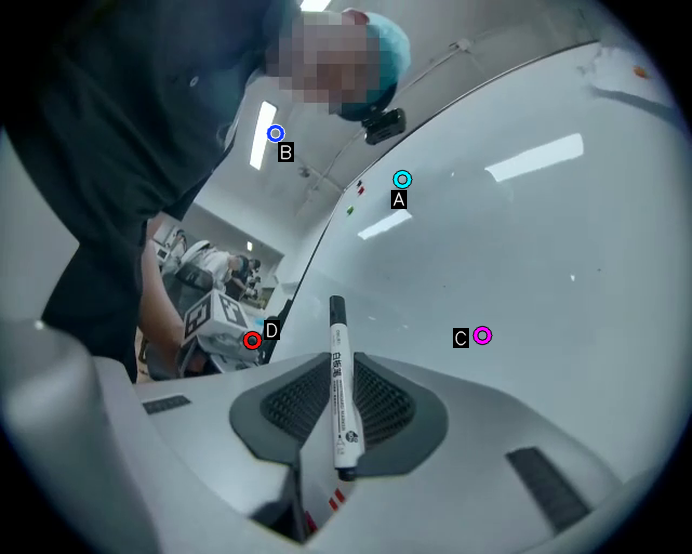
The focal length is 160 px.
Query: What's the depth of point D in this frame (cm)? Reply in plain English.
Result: I'd estimate 20.2 cm.
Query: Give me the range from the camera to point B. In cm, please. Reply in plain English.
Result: Its depth is about 185.6 cm.
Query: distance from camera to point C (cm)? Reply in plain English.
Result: 10.0 cm.
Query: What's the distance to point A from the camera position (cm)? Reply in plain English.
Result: About 28.4 cm.
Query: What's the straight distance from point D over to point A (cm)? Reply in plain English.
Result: Best guess: 37.9 cm.
